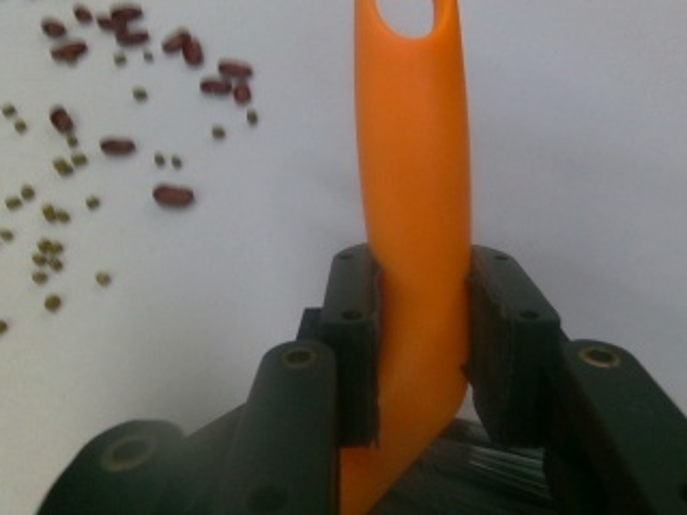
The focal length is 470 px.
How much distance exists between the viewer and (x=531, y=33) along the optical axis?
8.22 inches

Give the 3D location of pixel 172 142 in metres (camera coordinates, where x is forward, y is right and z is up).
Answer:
(0.201, -0.071, 0.048)

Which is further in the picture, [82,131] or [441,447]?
[82,131]

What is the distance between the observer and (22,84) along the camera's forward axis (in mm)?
229

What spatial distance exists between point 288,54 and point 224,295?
12.2 centimetres

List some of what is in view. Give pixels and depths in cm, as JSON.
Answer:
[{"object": "scattered beans", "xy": [61, 119], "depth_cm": 20.9}]

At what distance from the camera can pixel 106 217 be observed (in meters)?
0.186

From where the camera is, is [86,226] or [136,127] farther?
[136,127]

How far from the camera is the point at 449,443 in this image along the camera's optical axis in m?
0.119

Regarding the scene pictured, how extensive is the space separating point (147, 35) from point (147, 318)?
15.0 cm

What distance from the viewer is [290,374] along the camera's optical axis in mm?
68

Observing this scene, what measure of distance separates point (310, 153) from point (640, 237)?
0.418ft

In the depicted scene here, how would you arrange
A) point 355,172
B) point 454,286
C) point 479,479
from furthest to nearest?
1. point 355,172
2. point 479,479
3. point 454,286

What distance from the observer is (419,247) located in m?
0.090

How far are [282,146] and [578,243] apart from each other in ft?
0.394

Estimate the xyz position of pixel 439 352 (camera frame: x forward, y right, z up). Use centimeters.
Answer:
(9.3, 1.9, -1.9)

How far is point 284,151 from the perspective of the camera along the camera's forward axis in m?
0.192

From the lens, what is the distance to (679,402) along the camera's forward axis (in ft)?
0.428
